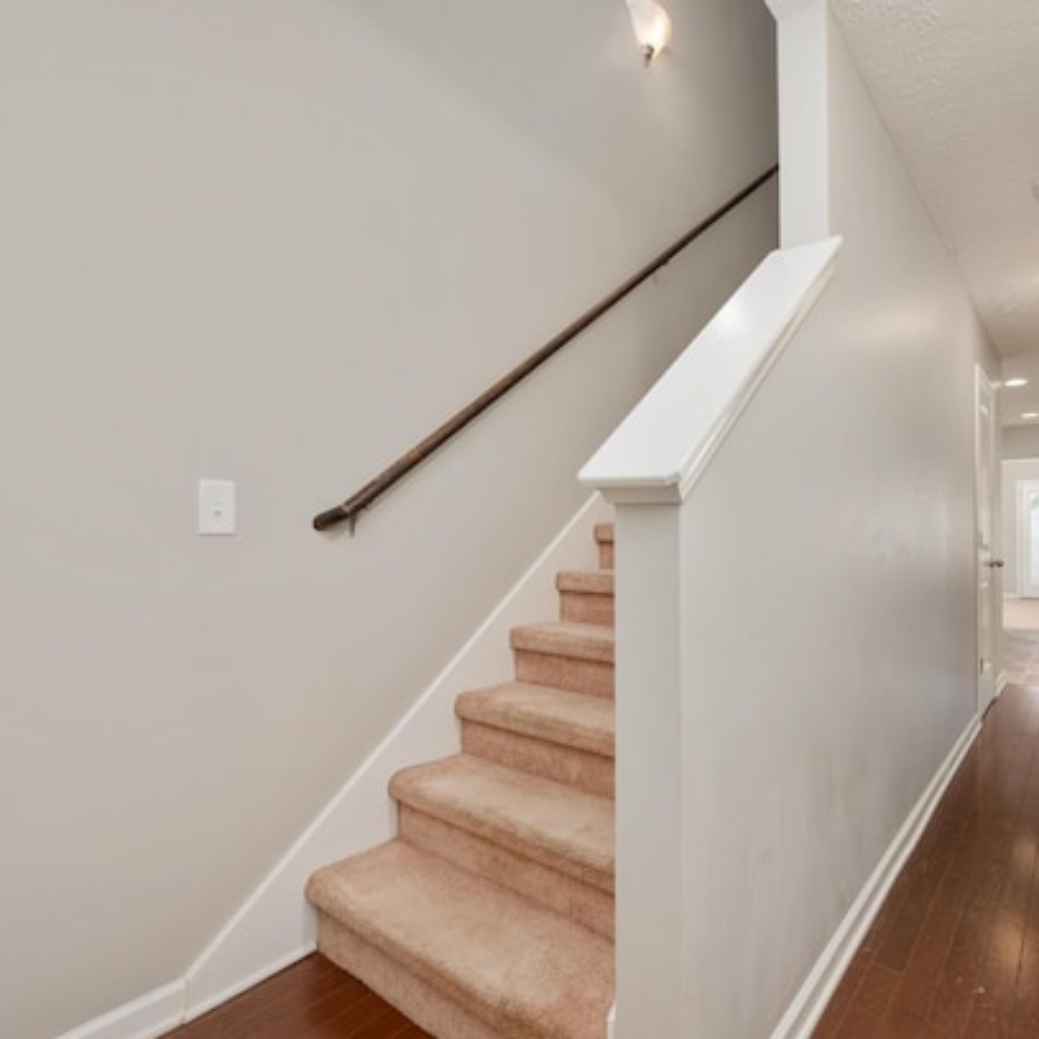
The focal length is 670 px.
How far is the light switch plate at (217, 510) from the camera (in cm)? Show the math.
Endpoints: (217, 479), (217, 535)
True span: about 12.5 cm
Apparent span = 535 - 479 = 56 px
Depth = focal length * true span / apparent span = 670 * 12.5 / 56 = 149.6 cm
